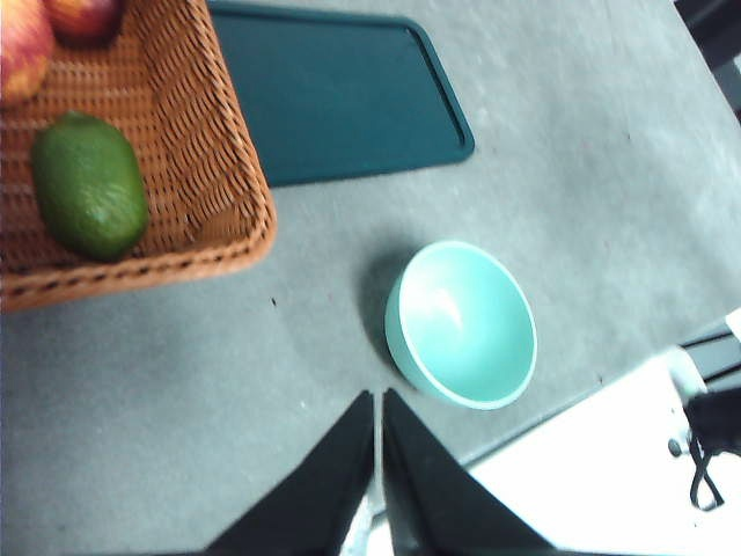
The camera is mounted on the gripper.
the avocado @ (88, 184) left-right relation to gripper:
left
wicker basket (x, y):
(221, 174)
